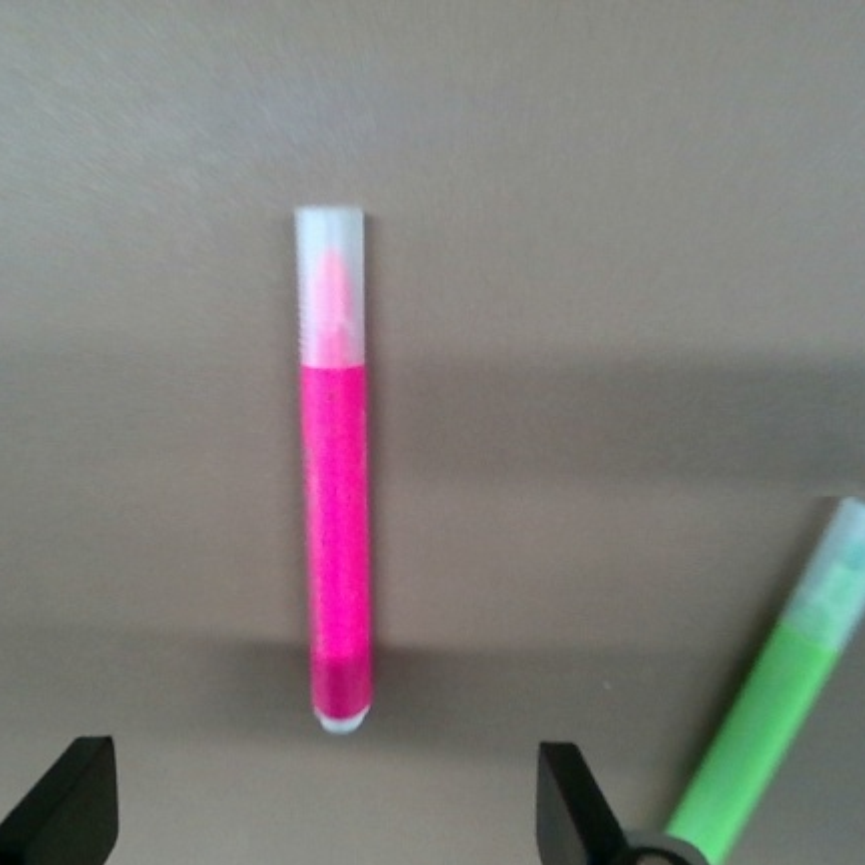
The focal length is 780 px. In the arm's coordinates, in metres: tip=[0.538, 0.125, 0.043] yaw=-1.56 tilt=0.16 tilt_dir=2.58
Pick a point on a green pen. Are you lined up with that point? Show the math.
Green pen: pixel (775, 703)
Where the gripper would land: (356, 672)
Offset right in the image ≈ 0.108 m
Offset up in the image ≈ -0.006 m
Image right, in the arm's axes = (cos(yaw), sin(yaw)) = (cos(-1.56), sin(-1.56)) = (0.011, -1.000)
Image up, in the arm's axes = (-sin(yaw), cos(yaw)) = (1.000, 0.011)
Move = offset right × image right + offset up × image up = 0.108 × (0.011, -1.000) + (-0.006) × (1.000, 0.011) = (-0.005, -0.108) m
Goal = tip + move = (0.538, 0.125) + (-0.005, -0.108) = (0.533, 0.017) m
Length of the move = √((-0.005)² + (-0.108)²) = 0.108 m
Lined up (within 0.02 m)? 0.108 ≥ 0.02, so no
